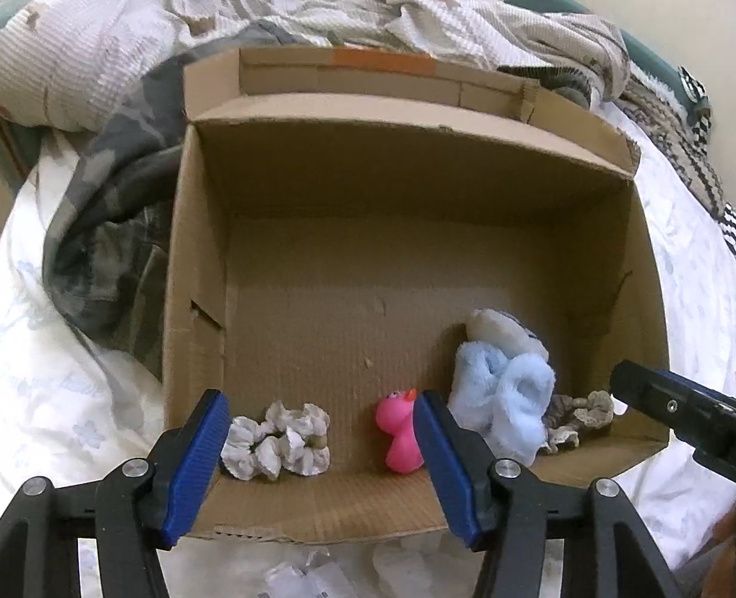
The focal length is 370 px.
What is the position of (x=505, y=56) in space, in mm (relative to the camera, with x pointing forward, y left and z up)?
(376, -188, 309)

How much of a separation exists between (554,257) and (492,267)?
6.9cm

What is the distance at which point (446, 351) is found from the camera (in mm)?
250

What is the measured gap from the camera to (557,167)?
0.20 metres

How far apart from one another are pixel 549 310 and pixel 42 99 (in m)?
0.54

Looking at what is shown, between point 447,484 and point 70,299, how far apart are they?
0.795ft

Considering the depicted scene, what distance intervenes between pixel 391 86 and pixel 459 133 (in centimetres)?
17.7

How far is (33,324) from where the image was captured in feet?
0.66

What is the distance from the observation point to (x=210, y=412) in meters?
0.10

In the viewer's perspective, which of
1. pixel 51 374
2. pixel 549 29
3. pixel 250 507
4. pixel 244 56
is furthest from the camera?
pixel 549 29

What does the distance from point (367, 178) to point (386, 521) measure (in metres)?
0.18

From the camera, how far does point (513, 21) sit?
0.61 m

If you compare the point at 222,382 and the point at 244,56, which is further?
the point at 244,56

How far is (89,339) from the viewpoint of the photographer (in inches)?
8.15

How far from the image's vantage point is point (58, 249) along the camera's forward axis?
173 mm

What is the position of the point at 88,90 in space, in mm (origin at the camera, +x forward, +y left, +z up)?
(244, 273, 214)

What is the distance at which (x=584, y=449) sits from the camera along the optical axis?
20.4 centimetres

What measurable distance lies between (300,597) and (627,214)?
32.2 cm

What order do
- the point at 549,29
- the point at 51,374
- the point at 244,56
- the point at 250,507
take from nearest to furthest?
1. the point at 250,507
2. the point at 51,374
3. the point at 244,56
4. the point at 549,29

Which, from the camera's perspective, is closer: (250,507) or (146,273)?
(250,507)

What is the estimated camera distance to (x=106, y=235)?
0.674 ft

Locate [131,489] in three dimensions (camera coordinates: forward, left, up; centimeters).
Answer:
(5.8, 4.9, -4.1)

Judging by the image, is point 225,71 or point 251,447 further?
point 225,71
